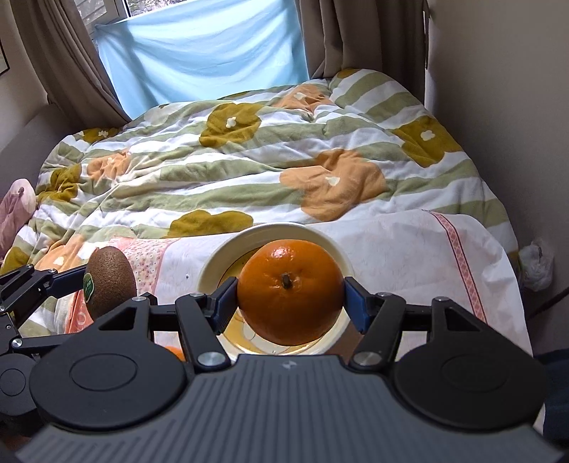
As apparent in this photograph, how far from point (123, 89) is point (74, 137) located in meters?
0.453

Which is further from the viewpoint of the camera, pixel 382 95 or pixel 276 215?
pixel 382 95

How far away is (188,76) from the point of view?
1276 mm

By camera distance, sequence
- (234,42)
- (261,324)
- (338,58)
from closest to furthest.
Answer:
(261,324)
(338,58)
(234,42)

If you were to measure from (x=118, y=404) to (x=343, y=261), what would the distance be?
300mm

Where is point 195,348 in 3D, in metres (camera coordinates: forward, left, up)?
(0.062, 0.025, -0.034)

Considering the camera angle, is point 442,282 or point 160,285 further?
point 160,285

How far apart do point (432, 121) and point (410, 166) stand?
0.268 m

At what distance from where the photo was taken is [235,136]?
0.882 metres

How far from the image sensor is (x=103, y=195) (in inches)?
34.05

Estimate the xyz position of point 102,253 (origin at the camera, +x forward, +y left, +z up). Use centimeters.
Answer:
(15.4, 13.1, -2.3)

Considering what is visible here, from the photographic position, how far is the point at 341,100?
3.288 ft

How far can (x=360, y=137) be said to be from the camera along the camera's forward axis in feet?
2.524

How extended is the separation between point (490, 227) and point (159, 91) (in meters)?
1.692

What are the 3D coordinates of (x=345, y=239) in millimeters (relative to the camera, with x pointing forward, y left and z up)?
(379, -84, -27)

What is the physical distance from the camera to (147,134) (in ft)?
3.583

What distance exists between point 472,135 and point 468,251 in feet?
2.715

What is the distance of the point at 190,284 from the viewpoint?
0.365 meters

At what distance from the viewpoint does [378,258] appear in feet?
1.143

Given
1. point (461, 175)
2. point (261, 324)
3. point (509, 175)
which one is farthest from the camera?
point (509, 175)

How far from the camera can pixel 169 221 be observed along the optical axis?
0.735 m

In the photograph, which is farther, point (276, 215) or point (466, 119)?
point (466, 119)

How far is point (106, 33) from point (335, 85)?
1355 millimetres
